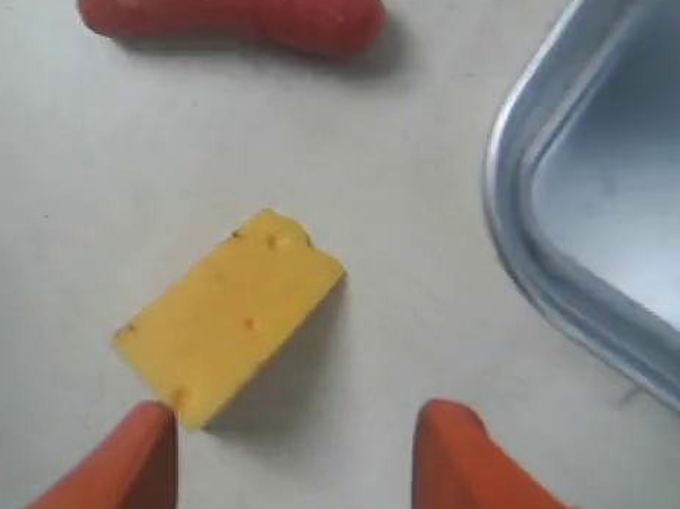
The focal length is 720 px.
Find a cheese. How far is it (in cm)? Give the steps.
Pixel: (230, 316)
Opposite edges: (190, 269), (273, 356)
Apparent size = sqrt((273 - 190)**2 + (356 - 269)**2) = 120 px
Real size ~ 3.5 cm
Depth = focal length * real size / apparent size = 720 * 3.5 / 120 = 21.0 cm
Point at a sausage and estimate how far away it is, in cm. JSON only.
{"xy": [234, 0], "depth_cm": 20.8}
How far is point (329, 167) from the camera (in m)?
0.231
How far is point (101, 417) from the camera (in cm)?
25.1
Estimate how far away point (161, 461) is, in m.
0.104
